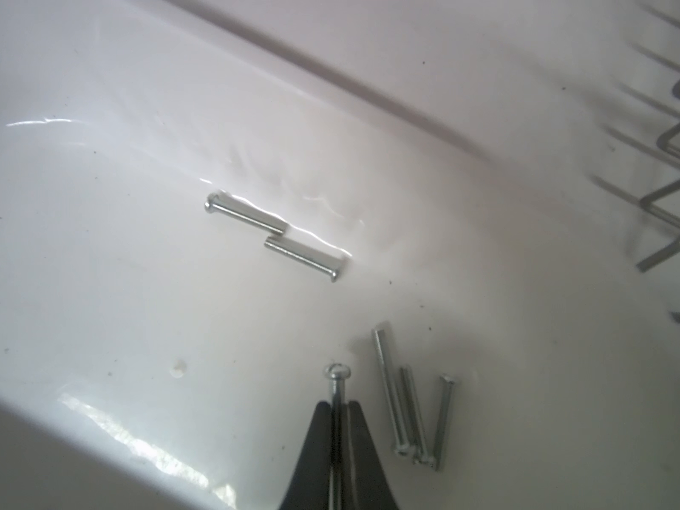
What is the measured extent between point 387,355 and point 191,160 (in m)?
0.110

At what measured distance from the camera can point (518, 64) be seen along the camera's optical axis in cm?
14.7

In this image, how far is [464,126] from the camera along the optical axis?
0.139 metres

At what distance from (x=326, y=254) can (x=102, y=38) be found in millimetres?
112

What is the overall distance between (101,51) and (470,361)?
6.92 inches

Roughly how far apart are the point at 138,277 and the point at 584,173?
20.5cm

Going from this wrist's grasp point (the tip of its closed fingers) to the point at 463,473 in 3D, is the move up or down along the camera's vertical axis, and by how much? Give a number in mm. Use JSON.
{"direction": "down", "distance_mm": 27}

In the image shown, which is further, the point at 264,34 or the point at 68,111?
the point at 264,34

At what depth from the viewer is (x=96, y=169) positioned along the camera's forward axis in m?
0.116

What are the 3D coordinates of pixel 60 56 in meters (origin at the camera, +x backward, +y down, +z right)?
(-0.104, -0.070, -0.105)

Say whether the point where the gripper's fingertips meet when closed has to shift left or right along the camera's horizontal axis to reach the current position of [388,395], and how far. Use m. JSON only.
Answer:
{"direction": "right", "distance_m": 0.020}

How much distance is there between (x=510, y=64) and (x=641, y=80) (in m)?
0.071

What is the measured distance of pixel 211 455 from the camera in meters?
0.105

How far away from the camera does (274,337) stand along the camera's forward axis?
0.113 metres

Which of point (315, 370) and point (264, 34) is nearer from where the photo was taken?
point (315, 370)

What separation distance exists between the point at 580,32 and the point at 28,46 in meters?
0.254

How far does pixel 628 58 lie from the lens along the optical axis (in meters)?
0.153

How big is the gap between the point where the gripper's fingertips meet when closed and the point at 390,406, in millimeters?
26

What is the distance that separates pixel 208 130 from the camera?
4.35 inches

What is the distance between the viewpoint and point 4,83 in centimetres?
11.1

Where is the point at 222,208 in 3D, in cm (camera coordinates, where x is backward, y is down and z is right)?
(-11.8, -1.8, -4.9)

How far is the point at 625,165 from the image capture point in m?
0.143

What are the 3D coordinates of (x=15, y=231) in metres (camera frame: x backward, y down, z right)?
(-0.110, -0.009, -0.128)

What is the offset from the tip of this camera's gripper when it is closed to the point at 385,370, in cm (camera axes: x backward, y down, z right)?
(-1.7, -0.8, 1.9)
